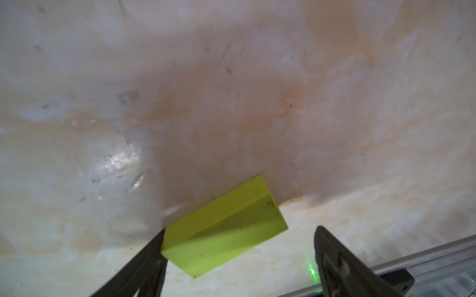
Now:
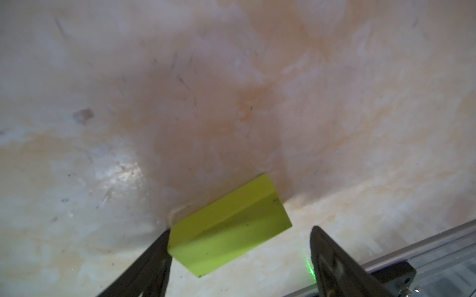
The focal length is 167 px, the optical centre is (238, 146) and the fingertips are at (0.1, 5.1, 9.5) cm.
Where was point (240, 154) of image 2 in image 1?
[271, 150]
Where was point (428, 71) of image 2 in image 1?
[461, 86]
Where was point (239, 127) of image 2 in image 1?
[275, 123]
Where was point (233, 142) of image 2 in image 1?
[268, 138]
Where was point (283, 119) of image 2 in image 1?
[319, 120]
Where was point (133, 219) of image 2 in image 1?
[159, 205]
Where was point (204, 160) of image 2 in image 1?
[236, 154]
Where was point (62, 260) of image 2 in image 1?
[83, 241]
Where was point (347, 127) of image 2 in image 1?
[377, 134]
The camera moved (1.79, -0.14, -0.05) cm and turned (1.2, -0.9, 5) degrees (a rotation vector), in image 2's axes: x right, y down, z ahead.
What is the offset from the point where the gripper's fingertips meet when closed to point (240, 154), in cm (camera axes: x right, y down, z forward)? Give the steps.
Same point in image 1: (271, 150)
Lens distortion: small
With the camera's turn undone = (271, 150) rotated by (-1.2, 0.9, -5) degrees = (274, 150)
Parallax in x = 274 - 240 = 34 px
Pixels from centre = 274 - 238 = 36 px
Depth = (focal length * move right - pixels from centre * move ahead) / parallax = (167 * 1.79 - 36 * (-0.05)) / 34 = (298.93 - (-1.8)) / 34 = 300.73 / 34 = 8.8 cm
Right of the camera = (x - centre x) * depth / focal length = (240 - 238) * 8.8 / 167 = 0.1 cm
Down from the camera = (y - centre y) * depth / focal length = (154 - 146) * 8.8 / 167 = 0.4 cm
From the fingertips = (right, down, depth) - fingertips = (0.1, 0.4, 8.8) - (0.1, 5.1, 9.5) = (0.0, -4.7, -0.7) cm
Is that point where the fingertips would close? no
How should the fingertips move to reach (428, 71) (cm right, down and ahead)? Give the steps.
Same point in image 1: (461, 86)
Lens distortion: small
With the camera's turn undone = (461, 86) rotated by (-1.2, 0.9, -5) degrees = (460, 69)
Parallax in x = 460 - 428 = 32 px
Pixels from centre = 460 - 238 = 222 px
Depth = (focal length * move right - pixels from centre * move ahead) / parallax = (167 * 1.79 - 222 * (-0.05)) / 32 = (298.93 - (-11.1)) / 32 = 310.03 / 32 = 9.7 cm
Right of the camera: about 11.1 cm
Down from the camera: about -4.1 cm
From the fingertips = (right, down, depth) - fingertips = (11.1, -4.1, 9.7) - (0.1, 5.1, 9.5) = (11.0, -9.2, 0.2) cm
Is that point where the fingertips would close? no
